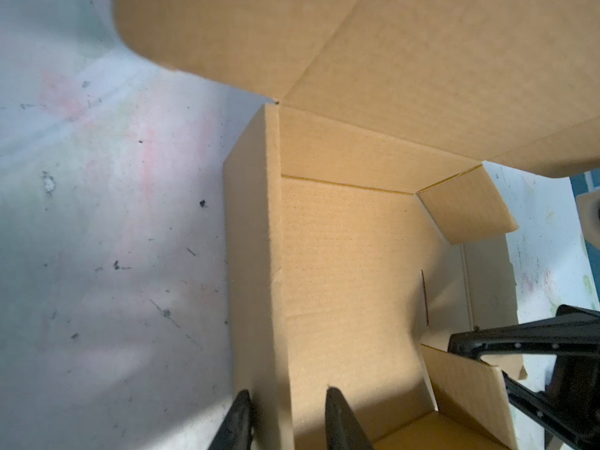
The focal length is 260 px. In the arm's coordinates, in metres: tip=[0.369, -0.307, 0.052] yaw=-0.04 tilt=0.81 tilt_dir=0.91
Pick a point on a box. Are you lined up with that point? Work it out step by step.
Box: at (414, 84)
Where the gripper would land, going straight down: (251, 368)
Offset right in the image ≈ 0.014 m
Offset up in the image ≈ 0.089 m
Image right, in the arm's axes = (cos(yaw), sin(yaw)) = (cos(-0.04), sin(-0.04)) = (0.999, -0.040)
Image up, in the arm's axes = (-sin(yaw), cos(yaw)) = (0.040, 0.999)
Move = offset right × image right + offset up × image up = 0.014 × (0.999, -0.040) + 0.089 × (0.040, 0.999) = (0.018, 0.088) m
Target = tip + move = (0.369, -0.307) + (0.018, 0.088) = (0.387, -0.219) m
Length of the move = √(0.018² + 0.088²) = 0.090 m
Lined up (within 0.02 m)? 0.090 ≥ 0.02, so no
